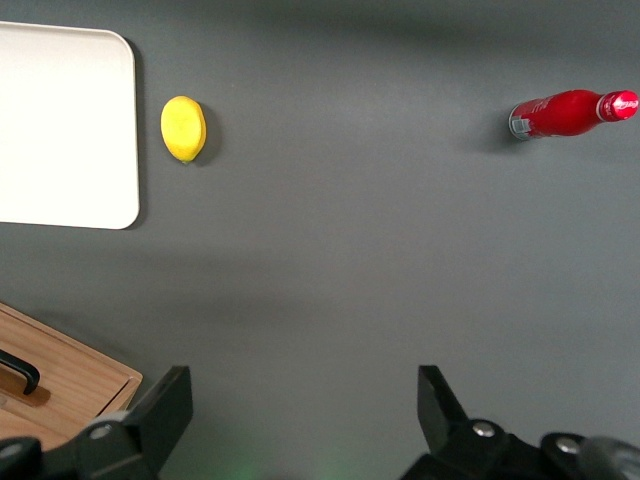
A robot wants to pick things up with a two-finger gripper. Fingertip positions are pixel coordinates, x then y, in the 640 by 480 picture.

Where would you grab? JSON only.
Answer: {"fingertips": [[159, 127], [217, 129]]}

